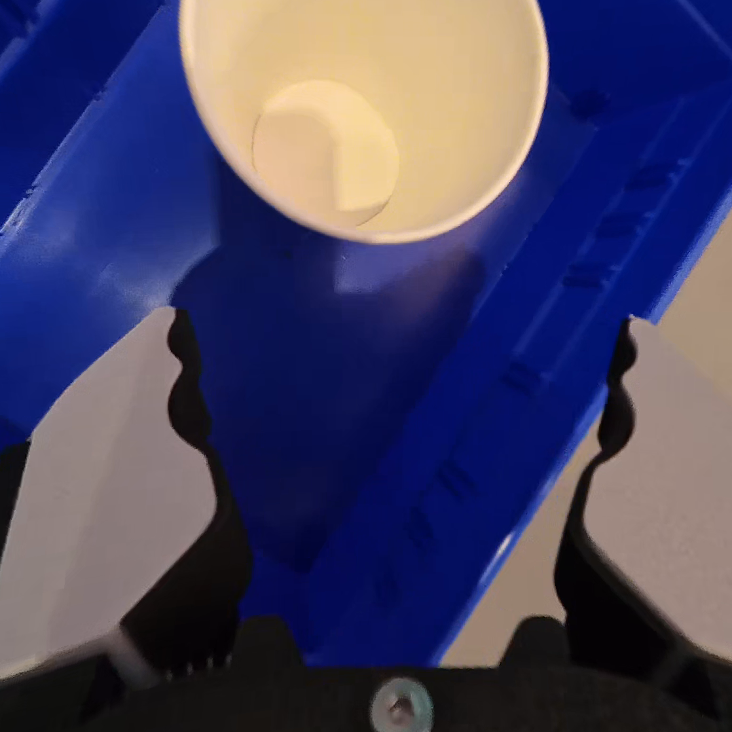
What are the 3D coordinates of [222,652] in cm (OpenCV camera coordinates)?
(-5.0, 10.1, 19.7)

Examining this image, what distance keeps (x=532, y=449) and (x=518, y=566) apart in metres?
0.139

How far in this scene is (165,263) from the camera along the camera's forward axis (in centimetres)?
22.6

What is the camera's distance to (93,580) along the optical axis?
0.067 meters

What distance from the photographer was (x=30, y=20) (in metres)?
0.160

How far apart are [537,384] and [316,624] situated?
5.30 inches

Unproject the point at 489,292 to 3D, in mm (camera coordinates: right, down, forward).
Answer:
(62, -37, 254)

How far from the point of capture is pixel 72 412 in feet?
0.303

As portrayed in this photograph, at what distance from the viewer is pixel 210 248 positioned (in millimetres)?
228

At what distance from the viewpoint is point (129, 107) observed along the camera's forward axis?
21.4cm

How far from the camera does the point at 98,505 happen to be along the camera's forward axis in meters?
0.076

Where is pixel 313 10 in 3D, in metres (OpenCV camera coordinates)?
(-0.015, -0.108, 0.157)

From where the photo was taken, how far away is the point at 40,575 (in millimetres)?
68

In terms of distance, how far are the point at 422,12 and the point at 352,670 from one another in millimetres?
166

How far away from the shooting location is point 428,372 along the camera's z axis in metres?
0.255
